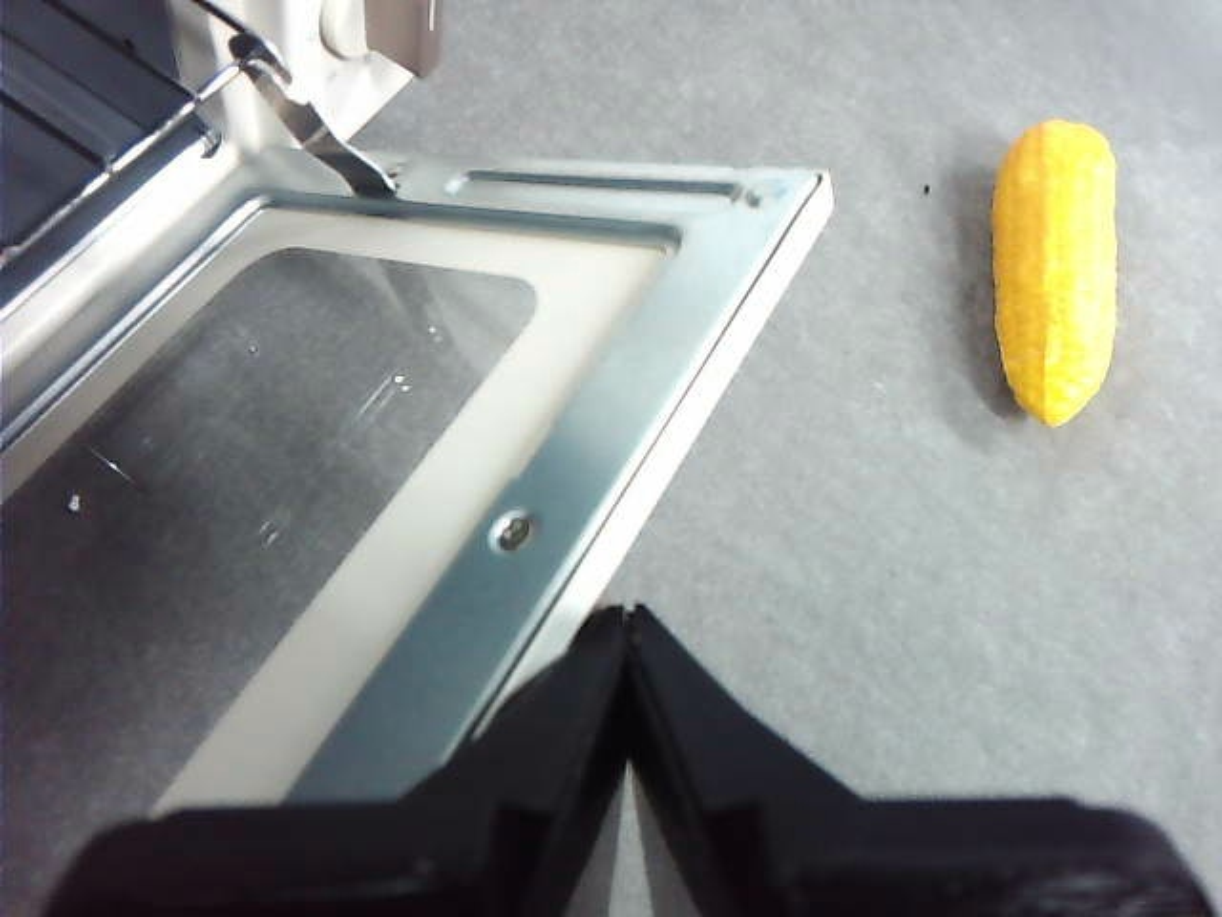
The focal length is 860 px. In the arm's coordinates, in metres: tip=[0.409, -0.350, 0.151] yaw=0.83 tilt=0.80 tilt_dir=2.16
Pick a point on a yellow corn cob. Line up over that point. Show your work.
Yellow corn cob: pixel (1053, 266)
Spot straight below the gripper: (516, 756)
Gap right in the picture ≈ 0.190 m
Gap up in the picture ≈ 0.175 m
Picture right, in the arm's axes = (cos(yaw), sin(yaw)) = (cos(0.83), sin(0.83)) = (0.675, 0.738)
Picture up, in the arm's axes = (-sin(yaw), cos(yaw)) = (-0.738, 0.675)
Move = gap right * picture right + gap up * picture up = 0.190 * (0.675, 0.738) + 0.175 * (-0.738, 0.675) = (-0.001, 0.258) m
New position = tip + move = (0.409, -0.350) + (-0.001, 0.258) = (0.408, -0.092) m
Distance to move = sqrt((-0.001)^2 + 0.258^2) = 0.258 m
Lined up already (within 0.02 m)? 0.258 >= 0.02, so no
